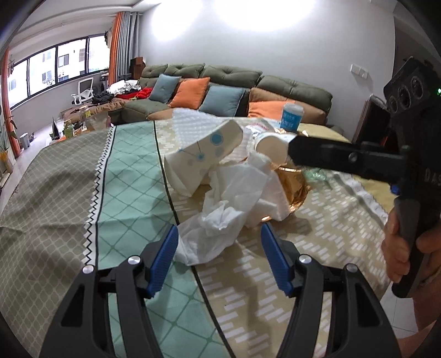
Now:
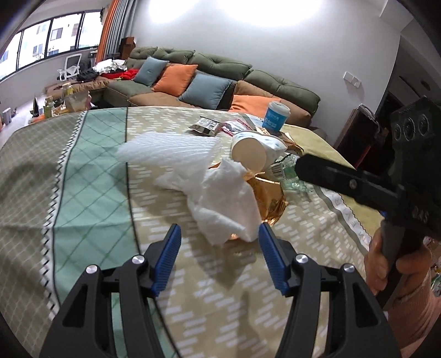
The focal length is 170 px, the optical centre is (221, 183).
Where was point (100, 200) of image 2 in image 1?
[141, 198]
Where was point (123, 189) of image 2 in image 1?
[162, 187]
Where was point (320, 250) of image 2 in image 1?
[345, 230]
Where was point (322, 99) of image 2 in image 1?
[334, 95]
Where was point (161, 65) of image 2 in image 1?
[174, 81]
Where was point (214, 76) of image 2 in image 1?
[227, 86]
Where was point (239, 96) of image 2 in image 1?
[254, 103]
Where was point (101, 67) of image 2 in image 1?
[114, 88]
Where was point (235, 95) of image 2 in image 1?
[250, 103]
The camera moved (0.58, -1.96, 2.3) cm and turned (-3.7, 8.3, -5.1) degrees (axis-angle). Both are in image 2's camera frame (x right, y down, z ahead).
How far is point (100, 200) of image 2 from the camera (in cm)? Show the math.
Same point in image 1: (141, 198)
Lens distortion: too large to triangulate
Depth ~ 13.1 cm
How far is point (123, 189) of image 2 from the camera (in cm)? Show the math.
Same point in image 1: (162, 187)
Lens distortion: too large to triangulate
Depth ~ 15.2 cm
